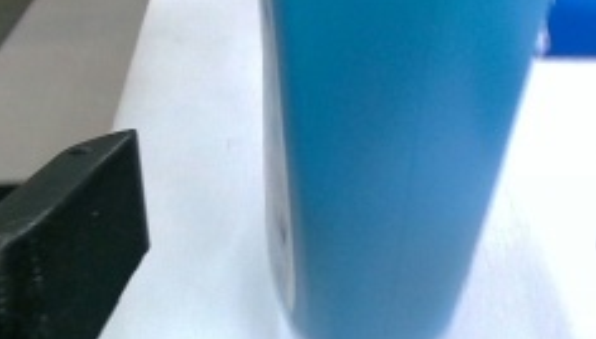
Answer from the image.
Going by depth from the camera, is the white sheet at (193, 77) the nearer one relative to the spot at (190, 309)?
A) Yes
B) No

B

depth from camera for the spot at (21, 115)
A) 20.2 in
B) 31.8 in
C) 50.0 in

C

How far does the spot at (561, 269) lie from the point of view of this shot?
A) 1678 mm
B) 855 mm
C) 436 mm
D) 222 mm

D

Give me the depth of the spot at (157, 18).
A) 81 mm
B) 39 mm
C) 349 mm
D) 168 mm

C

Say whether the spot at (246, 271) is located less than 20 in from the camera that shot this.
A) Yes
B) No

A

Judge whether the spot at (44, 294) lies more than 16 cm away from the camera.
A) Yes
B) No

B

